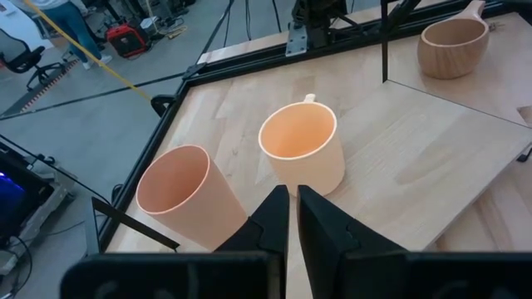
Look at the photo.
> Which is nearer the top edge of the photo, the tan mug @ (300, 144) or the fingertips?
The tan mug @ (300, 144).
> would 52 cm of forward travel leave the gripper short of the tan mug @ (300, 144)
Nope.
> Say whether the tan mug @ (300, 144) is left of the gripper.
Nope.
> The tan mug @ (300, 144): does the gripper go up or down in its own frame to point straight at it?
Down.
